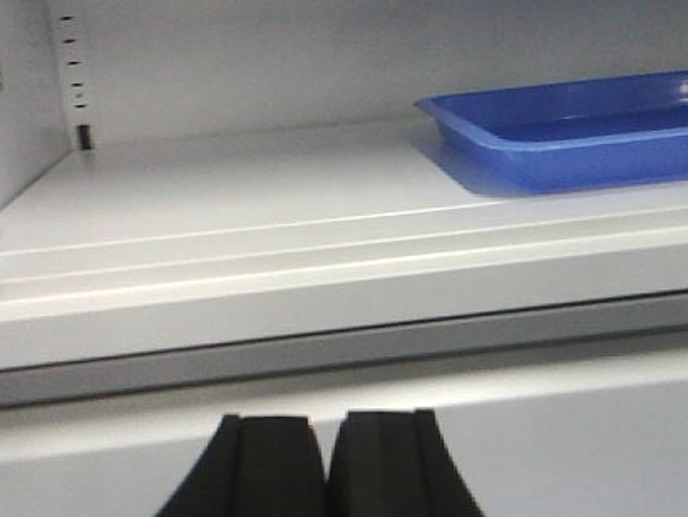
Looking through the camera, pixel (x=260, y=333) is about 39 cm away.
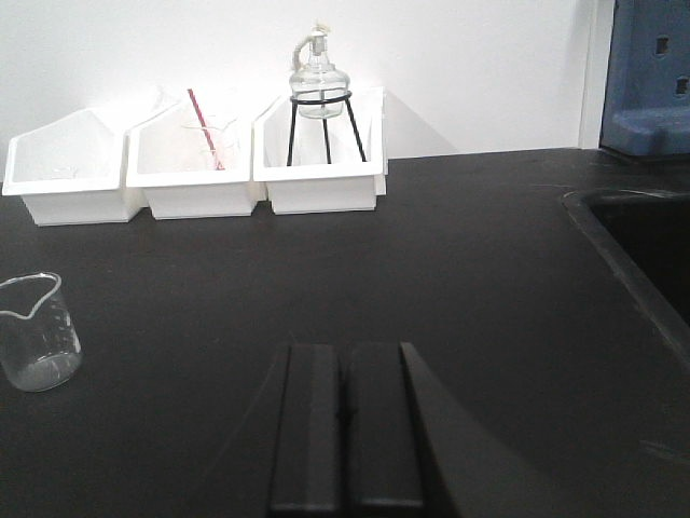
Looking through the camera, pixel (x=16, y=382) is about 41 cm away.
